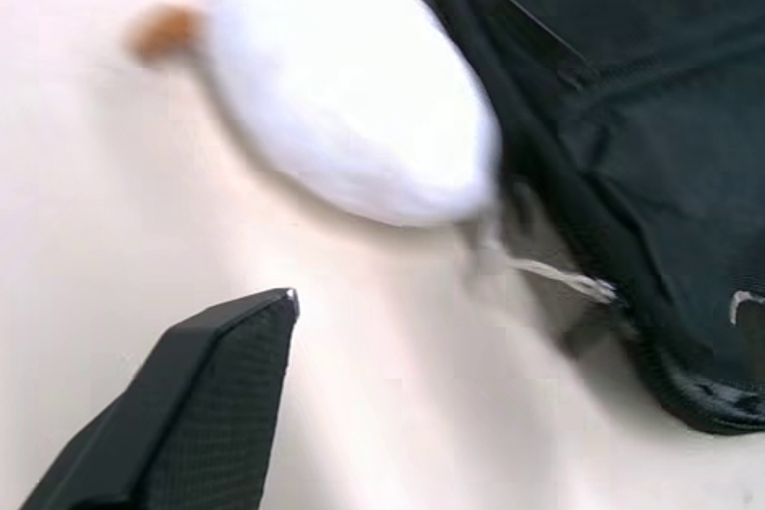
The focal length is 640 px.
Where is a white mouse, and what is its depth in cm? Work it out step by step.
Location: (347, 85)
Endpoints: (264, 157), (445, 33)
Size in the image = sqrt((445 - 264)**2 + (157 - 33)**2) = 219 px
True size ~ 5.9 cm
Depth = focal length * true size / size in the image = 640 * 5.9 / 219 = 17.2 cm
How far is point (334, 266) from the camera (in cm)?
15.6
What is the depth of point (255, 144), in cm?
16.7
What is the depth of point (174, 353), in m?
0.072
